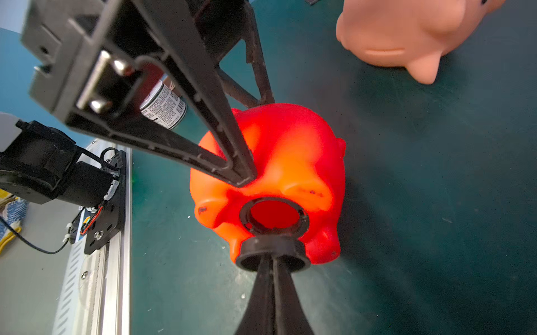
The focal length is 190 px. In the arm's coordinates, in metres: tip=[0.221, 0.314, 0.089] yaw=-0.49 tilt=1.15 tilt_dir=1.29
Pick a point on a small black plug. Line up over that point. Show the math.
Small black plug: at (273, 252)
Going straight down, the gripper lands at: (307, 283)
Error right in the picture ~ 0.007 m, after correcting for the viewing angle (in raw pixels, the point is left of the landing spot)
Error up in the picture ~ 0.004 m
Picture right, in the arm's axes = (cos(yaw), sin(yaw)) = (cos(-0.49), sin(-0.49)) = (0.882, -0.471)
Picture up, in the arm's axes = (-sin(yaw), cos(yaw)) = (0.471, 0.882)
Move = error right * picture right + error up * picture up = 0.007 * (0.882, -0.471) + 0.004 * (0.471, 0.882) = (0.008, 0.000) m
Target = tip + move = (0.221, 0.314) + (0.008, 0.000) = (0.229, 0.314) m
Distance to move = sqrt(0.008**2 + 0.000**2) = 0.008 m
Lined up before moving (within 0.02 m)? 0.008 < 0.02, so yes
